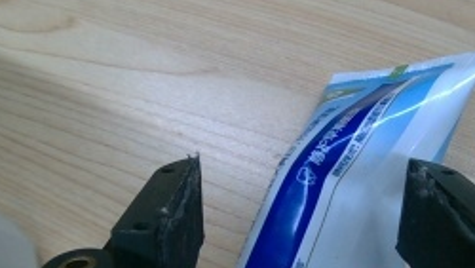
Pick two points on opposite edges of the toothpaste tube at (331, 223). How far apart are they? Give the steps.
Actual size ≈ 3.3 cm
Opposite edges: (267, 196), (393, 249)
Apparent size = sqrt((393 - 267)^2 + (249 - 196)^2) = 137 px
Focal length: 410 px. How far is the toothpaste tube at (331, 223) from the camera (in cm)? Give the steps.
Distance from the camera = focal length * actual size / apparent size = 410 * 3.3 / 137 = 9.9 cm
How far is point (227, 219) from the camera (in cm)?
14.0
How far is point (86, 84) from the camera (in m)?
0.159
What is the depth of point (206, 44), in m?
0.164
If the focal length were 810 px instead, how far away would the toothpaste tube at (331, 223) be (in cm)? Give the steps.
Distance from the camera = focal length * actual size / apparent size = 810 * 3.3 / 137 = 19.5 cm
